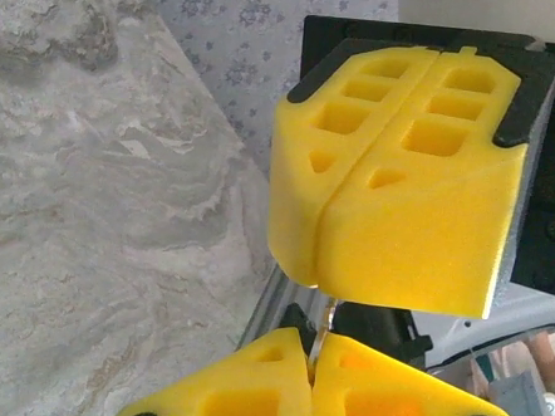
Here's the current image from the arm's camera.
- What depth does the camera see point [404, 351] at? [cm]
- 39.8 centimeters
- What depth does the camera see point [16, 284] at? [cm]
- 30.6 centimeters
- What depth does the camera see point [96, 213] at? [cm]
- 39.0 centimeters
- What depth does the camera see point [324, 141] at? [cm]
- 8.4 centimeters
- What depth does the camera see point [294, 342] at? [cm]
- 8.7 centimeters
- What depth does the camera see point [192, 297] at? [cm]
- 45.1 centimeters
